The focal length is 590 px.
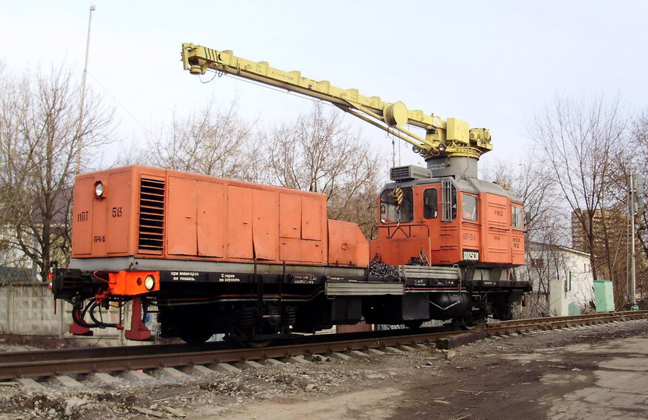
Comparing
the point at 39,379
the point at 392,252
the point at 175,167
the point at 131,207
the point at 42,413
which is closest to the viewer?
the point at 42,413

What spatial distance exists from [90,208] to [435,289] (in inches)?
282

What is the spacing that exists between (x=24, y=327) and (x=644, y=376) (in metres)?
18.0

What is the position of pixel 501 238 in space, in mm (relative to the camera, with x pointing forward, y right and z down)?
(14828, 4487, 718)

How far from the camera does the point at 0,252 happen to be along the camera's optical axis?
768 inches

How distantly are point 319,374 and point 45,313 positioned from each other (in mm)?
13436

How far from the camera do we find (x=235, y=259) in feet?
32.2

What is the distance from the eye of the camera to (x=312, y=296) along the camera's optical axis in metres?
10.8

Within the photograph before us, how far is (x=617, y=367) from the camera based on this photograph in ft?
30.0

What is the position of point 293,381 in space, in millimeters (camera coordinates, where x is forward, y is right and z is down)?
(7816, -400, 2274)

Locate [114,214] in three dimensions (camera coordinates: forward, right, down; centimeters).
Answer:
(897, -320, 7)

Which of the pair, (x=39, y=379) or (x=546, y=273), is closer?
(x=39, y=379)

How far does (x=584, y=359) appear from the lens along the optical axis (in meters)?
10.2

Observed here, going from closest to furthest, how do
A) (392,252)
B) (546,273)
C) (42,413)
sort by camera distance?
(42,413)
(392,252)
(546,273)

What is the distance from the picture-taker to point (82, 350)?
30.8 ft

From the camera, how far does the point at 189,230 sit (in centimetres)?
924

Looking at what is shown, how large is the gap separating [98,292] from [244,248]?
2.44 metres

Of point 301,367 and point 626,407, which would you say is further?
point 301,367

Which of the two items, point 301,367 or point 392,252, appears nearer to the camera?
point 301,367

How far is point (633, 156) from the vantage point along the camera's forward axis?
33812 mm

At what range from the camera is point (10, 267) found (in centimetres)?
2091

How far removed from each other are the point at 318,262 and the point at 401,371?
110 inches

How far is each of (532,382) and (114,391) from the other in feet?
17.9
